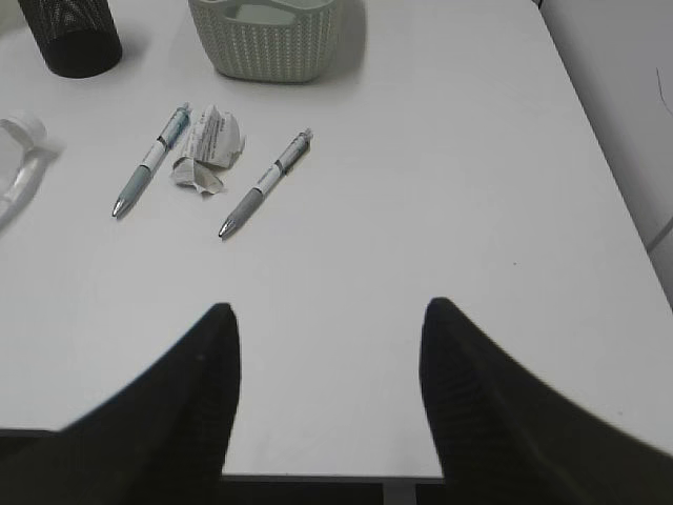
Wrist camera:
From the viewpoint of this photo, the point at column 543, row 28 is 63.0 centimeters away.
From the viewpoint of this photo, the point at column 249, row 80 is 54.7 centimeters away.
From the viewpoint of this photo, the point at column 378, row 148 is 49.2 centimeters away.
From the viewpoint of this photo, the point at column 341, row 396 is 34.5 centimeters away.
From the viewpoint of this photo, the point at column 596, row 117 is 55.1 centimeters away.
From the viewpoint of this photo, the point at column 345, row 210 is 44.3 centimeters away.
